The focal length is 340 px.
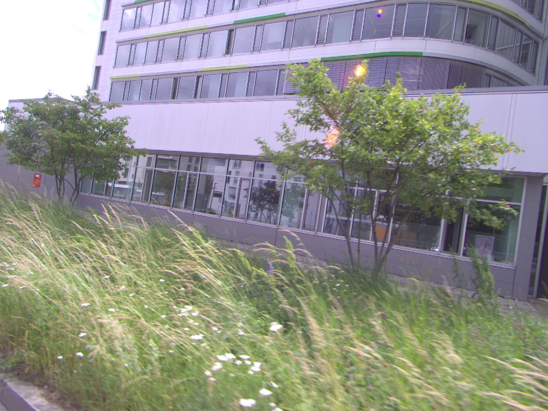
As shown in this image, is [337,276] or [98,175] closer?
[337,276]

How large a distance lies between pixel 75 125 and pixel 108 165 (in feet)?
4.17

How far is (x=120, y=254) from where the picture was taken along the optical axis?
547 centimetres

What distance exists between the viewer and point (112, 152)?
10171mm

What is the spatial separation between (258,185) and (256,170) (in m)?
2.75

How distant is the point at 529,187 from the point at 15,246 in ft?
39.6

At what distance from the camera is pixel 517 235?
379 inches

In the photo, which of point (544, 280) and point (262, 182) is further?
point (262, 182)

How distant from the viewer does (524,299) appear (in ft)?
31.1

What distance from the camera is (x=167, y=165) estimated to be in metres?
18.4

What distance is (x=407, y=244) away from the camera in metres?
11.3

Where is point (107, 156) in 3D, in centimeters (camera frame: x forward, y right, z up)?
(1027, -495, 141)

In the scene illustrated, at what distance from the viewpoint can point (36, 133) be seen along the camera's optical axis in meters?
8.15

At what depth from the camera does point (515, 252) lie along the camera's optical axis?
31.5ft

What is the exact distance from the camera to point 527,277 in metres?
9.52

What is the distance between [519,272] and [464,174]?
7146 millimetres

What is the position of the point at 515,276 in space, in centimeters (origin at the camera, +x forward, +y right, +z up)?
(966, 711, -203)

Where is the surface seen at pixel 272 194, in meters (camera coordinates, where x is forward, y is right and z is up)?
(19.00, -0.08, 0.60)

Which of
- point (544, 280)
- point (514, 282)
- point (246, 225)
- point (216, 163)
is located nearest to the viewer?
point (514, 282)

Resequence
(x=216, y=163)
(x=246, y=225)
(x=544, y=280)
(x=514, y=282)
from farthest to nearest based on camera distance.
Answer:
(x=216, y=163), (x=246, y=225), (x=544, y=280), (x=514, y=282)

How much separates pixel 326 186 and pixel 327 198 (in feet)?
1.75

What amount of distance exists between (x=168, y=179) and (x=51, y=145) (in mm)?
14871
